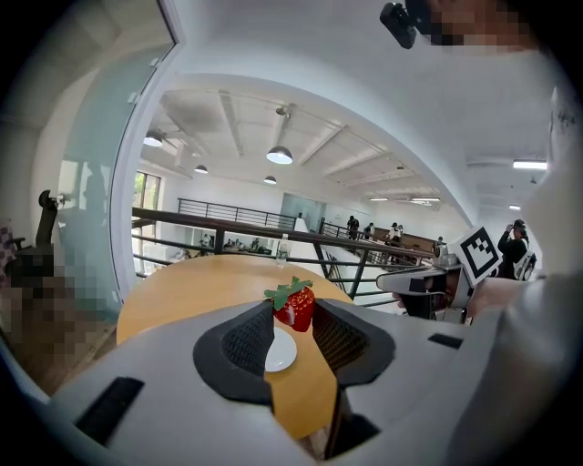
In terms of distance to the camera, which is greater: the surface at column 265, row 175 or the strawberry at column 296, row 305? The surface at column 265, row 175.
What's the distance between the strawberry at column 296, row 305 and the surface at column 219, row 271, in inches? Approx. 29 inches.
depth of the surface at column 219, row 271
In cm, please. Approx. 69 centimeters.
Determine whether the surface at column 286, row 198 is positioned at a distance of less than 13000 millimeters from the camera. Yes.
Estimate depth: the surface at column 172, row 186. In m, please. Approx. 4.81 meters.
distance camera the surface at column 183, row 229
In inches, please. Approx. 214 inches.
